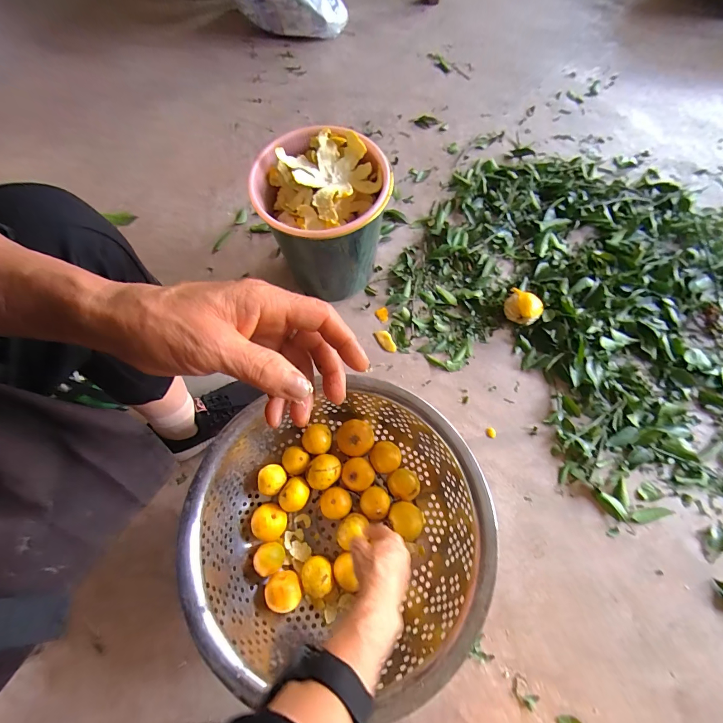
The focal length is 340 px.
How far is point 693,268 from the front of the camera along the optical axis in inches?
28.40

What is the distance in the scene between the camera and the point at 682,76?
982mm

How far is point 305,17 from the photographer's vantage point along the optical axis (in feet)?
3.337

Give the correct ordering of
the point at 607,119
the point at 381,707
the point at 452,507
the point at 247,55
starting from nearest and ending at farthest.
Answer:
the point at 381,707 < the point at 452,507 < the point at 607,119 < the point at 247,55

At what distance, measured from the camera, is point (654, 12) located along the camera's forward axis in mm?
1101

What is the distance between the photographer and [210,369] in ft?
0.582

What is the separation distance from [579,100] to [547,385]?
2.778 feet

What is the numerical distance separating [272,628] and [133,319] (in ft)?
1.705

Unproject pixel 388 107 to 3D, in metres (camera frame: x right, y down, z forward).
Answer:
(0.075, -0.699, 0.933)

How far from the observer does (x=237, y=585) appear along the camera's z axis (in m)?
0.508

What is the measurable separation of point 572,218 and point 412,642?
87.8 cm

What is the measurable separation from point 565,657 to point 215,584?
0.531 meters

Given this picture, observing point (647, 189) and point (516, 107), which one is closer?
point (647, 189)

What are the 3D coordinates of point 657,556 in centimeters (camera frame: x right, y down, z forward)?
(48.5, 31.9, 56.3)

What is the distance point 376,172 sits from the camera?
1.880 ft

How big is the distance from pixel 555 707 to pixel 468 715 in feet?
0.420

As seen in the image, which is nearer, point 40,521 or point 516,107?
point 40,521

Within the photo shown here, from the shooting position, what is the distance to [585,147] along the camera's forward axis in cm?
87.1

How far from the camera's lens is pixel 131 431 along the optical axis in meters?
0.395

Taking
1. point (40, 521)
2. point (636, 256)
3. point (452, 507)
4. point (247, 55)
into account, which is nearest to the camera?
point (40, 521)

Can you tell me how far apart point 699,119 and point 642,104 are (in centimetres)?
14.6

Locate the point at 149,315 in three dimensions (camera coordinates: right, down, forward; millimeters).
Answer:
(-107, -23, 172)

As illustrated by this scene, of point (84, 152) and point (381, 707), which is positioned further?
point (84, 152)
